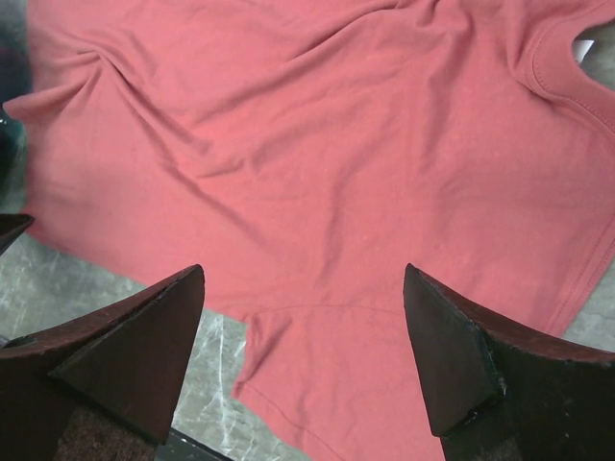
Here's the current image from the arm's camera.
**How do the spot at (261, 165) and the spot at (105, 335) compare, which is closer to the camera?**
The spot at (105, 335)

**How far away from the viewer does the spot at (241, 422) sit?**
0.360 meters

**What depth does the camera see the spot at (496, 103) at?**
0.257 meters

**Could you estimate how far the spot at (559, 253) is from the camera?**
0.245 meters

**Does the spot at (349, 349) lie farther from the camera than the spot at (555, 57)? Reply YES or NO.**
YES

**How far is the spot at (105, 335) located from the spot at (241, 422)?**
0.324 meters

